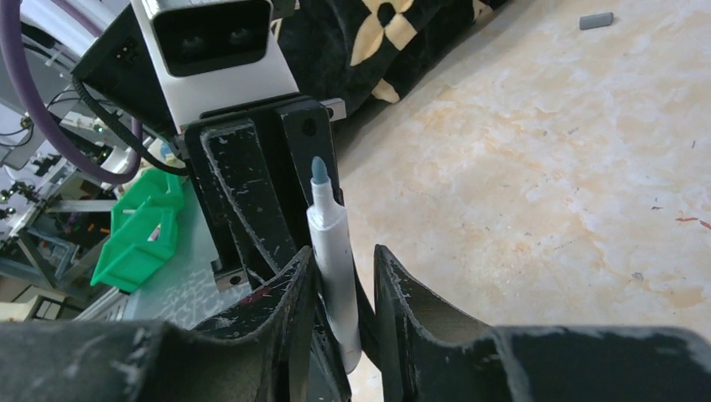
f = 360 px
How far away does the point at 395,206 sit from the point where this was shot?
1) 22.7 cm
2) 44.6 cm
2)
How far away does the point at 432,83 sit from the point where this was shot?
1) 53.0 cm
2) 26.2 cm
1)
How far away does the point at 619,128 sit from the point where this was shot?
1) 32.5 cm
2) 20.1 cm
1)
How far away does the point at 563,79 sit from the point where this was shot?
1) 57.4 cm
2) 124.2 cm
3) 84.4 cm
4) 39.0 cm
4)
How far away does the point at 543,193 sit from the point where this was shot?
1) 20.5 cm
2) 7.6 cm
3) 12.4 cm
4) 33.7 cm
4)
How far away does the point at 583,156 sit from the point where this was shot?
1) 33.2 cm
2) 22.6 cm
1)
